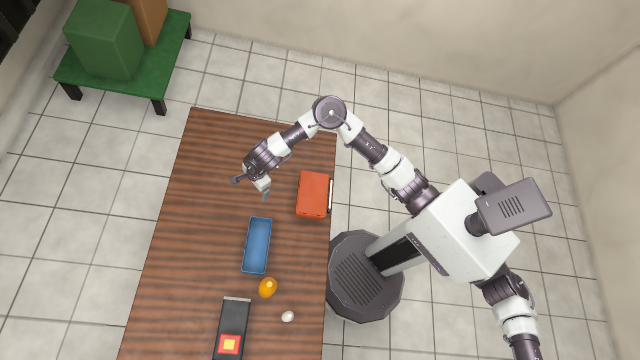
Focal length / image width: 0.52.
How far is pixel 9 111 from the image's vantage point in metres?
2.097

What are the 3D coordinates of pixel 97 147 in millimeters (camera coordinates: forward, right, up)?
(2202, -1445, 211)

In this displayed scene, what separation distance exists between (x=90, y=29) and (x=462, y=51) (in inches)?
101.80

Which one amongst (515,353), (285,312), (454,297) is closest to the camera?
(515,353)

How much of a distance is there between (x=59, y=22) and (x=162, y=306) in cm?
237.5

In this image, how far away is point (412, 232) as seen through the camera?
44.13 inches

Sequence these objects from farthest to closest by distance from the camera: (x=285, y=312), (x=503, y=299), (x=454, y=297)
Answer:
(x=454, y=297) → (x=285, y=312) → (x=503, y=299)

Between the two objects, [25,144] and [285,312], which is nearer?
[285,312]

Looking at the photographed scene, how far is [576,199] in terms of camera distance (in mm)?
2867

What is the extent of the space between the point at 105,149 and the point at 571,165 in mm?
3678

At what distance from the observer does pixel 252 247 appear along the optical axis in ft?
4.463

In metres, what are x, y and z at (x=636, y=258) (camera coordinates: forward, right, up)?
(2.346, 2.191, -0.543)

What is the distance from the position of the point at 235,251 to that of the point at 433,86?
2460 millimetres

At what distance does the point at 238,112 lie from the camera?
99.47 inches

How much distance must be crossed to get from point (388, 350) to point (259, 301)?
3.852 ft

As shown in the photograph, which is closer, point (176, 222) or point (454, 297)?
point (176, 222)

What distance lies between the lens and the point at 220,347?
1.135 meters

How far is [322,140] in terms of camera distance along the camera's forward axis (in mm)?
1635

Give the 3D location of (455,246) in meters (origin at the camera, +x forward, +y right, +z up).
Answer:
(0.984, 0.393, -0.193)

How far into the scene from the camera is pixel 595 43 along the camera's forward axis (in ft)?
8.464

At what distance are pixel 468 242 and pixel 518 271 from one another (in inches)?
74.67

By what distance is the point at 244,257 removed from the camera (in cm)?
133.5
